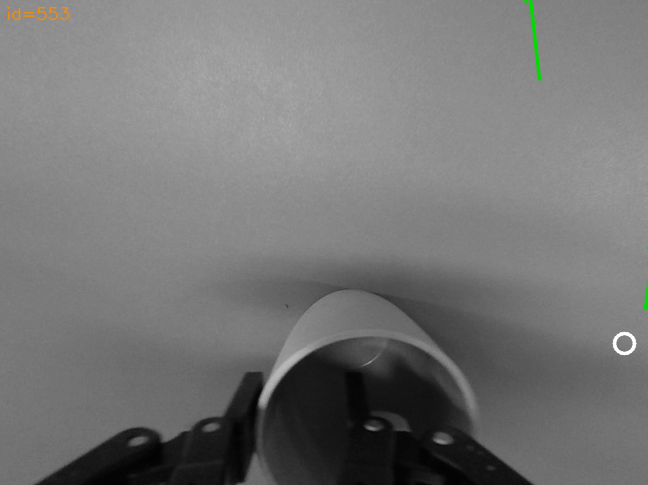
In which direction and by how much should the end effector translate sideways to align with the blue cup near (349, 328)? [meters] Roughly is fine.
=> 0.02 right
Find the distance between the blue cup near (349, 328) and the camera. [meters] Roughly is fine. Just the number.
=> 0.14
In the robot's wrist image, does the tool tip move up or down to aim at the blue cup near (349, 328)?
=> up
